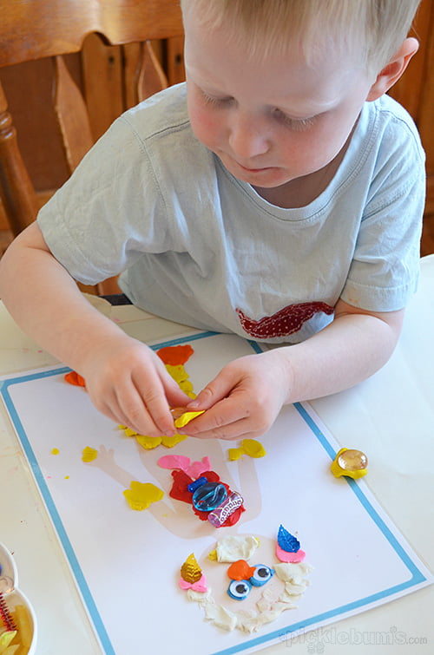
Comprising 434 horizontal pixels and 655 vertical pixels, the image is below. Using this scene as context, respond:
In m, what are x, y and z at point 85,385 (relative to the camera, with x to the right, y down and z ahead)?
(-0.12, 0.05, 0.68)

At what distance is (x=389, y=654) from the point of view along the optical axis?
0.51m

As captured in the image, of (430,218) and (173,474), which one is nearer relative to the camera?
(173,474)

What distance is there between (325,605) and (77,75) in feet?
4.36

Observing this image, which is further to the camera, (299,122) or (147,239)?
(147,239)

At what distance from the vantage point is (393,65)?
0.60 metres

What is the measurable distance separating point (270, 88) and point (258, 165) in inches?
3.4

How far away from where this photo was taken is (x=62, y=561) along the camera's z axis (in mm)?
549

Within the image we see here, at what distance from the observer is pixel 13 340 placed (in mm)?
751

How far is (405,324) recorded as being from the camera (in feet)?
2.64

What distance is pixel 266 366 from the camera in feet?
2.13

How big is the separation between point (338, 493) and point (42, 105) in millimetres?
1252

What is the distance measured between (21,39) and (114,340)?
0.36 metres

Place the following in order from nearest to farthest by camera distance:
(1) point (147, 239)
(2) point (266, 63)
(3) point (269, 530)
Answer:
(2) point (266, 63), (3) point (269, 530), (1) point (147, 239)

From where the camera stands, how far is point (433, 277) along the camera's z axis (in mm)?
876

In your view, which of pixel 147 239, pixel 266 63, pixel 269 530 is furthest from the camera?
pixel 147 239

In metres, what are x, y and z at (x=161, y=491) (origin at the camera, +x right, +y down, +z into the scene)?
(-0.05, 0.14, 0.61)

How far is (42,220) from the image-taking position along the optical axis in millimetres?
710

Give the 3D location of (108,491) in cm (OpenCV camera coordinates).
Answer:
(-9, 14, 60)

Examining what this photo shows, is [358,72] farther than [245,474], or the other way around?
[245,474]

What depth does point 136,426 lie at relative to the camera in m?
0.60

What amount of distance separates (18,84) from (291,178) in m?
1.12

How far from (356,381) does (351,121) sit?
257 mm
